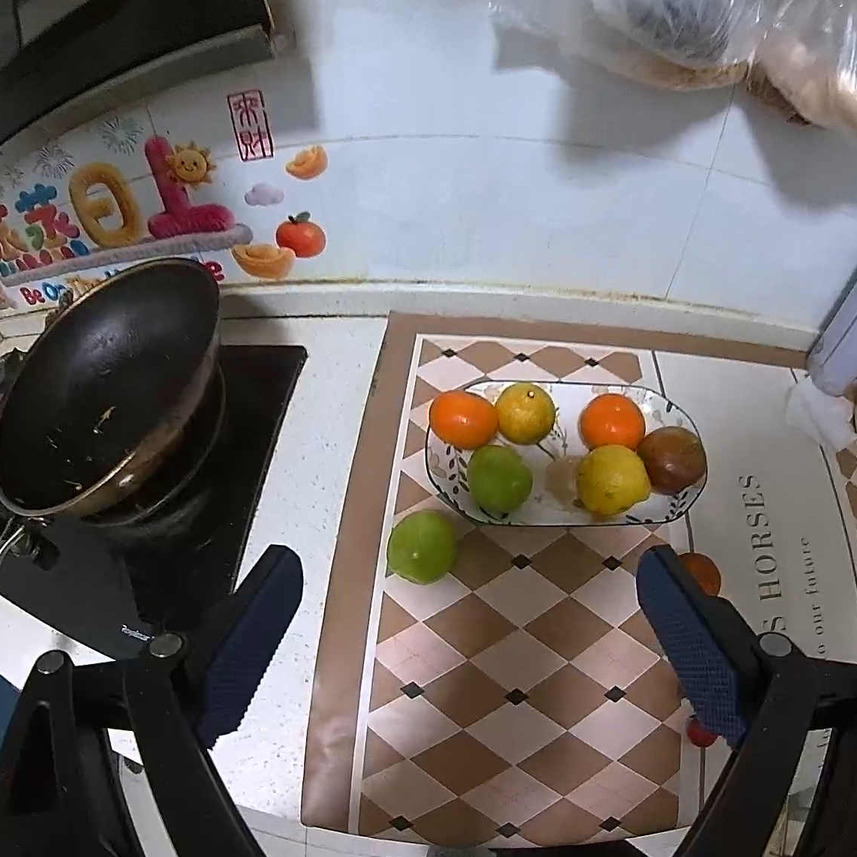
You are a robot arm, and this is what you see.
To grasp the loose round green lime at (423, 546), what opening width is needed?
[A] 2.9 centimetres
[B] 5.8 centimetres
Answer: B
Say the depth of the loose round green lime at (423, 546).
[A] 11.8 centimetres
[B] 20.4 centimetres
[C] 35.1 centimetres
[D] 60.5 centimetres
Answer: C
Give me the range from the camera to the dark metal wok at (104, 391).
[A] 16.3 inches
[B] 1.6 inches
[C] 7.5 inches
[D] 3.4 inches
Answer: A
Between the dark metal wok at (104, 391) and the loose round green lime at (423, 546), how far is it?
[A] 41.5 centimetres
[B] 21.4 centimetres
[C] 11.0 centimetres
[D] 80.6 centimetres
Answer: A
